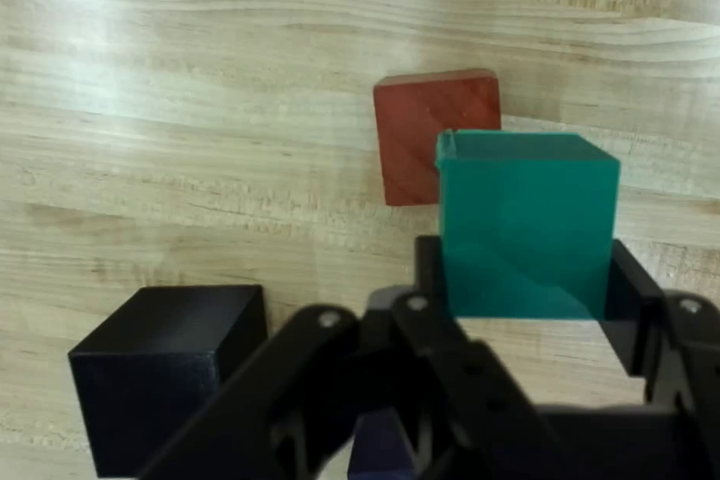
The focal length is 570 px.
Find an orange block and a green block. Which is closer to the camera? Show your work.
Orange block: pixel (416, 108), depth ≈ 22.0 cm
Green block: pixel (530, 236), depth ≈ 14.8 cm
Depths: 14.8 < 22.0
Answer: green block
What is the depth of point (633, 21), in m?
0.256
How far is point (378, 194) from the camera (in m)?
0.287
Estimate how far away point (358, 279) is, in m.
0.301
